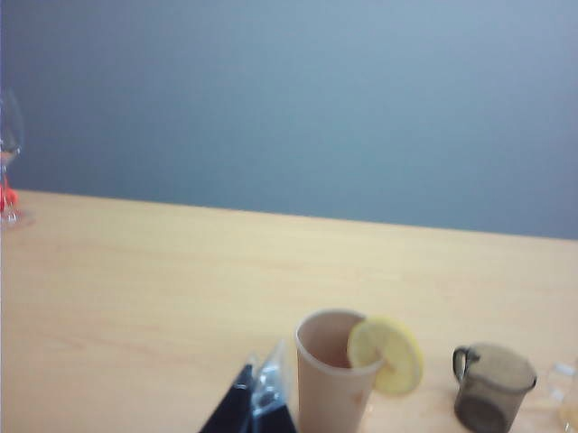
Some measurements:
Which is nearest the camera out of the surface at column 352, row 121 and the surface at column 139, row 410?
surface at column 139, row 410
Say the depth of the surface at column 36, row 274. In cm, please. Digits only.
53.7
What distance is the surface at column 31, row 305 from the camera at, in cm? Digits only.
48.0
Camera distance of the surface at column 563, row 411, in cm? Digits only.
40.0
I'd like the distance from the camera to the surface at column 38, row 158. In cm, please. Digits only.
74.9
